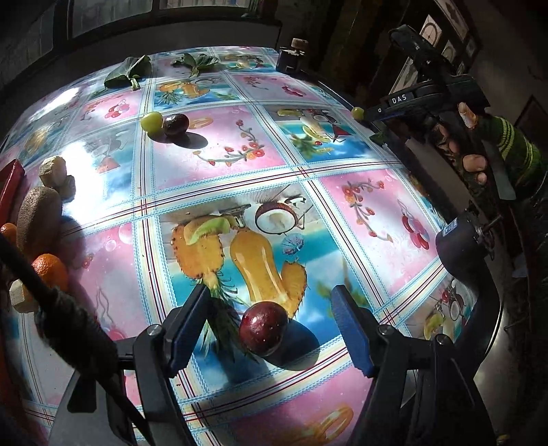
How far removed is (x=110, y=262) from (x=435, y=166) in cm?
319.3

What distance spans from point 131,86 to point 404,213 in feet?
1.52

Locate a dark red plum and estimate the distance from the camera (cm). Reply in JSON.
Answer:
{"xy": [263, 328], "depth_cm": 9.3}

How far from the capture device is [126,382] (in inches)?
3.03

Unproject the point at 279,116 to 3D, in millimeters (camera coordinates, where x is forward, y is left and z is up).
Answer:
(241, -9, 148)

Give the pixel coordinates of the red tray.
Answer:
(12, 185)

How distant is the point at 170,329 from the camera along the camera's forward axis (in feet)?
0.24

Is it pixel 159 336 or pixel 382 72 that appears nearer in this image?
pixel 159 336

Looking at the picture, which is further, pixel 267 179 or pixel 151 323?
pixel 267 179

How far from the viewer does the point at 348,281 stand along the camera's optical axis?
0.466 feet

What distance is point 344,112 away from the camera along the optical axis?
0.30 metres

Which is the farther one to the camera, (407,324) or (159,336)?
(407,324)

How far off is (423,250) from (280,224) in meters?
0.15

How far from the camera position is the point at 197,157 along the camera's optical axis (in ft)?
0.57

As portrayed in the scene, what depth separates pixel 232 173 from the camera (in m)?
0.17

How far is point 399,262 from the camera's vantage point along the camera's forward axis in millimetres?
160

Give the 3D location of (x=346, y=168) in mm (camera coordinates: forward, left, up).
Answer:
(209, -80, 68)

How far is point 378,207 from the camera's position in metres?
0.19

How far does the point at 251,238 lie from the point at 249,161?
0.264 feet
